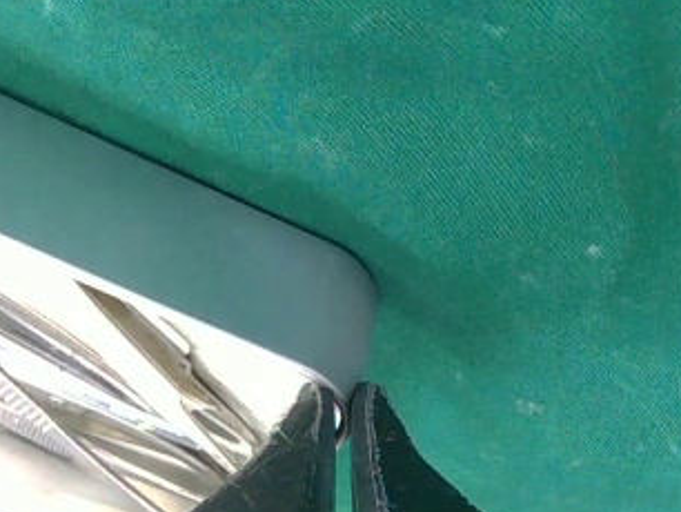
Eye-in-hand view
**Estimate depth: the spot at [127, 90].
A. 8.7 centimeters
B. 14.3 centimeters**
B. 14.3 centimeters

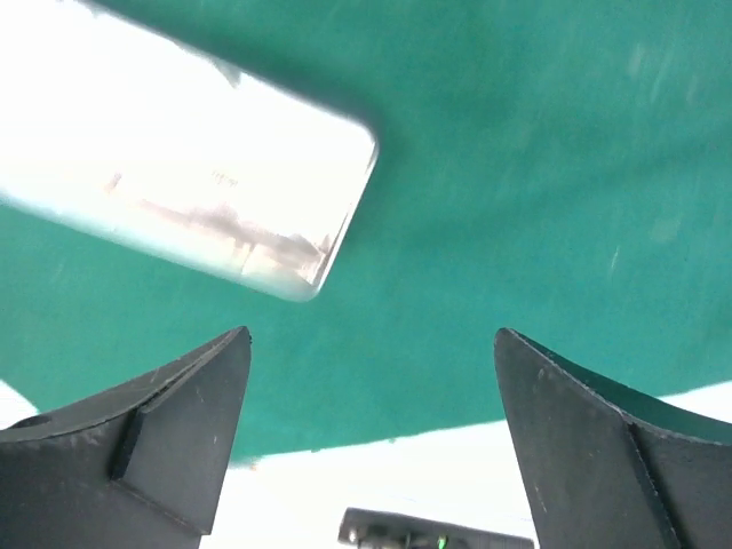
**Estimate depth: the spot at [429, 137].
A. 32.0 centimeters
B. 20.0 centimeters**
B. 20.0 centimeters

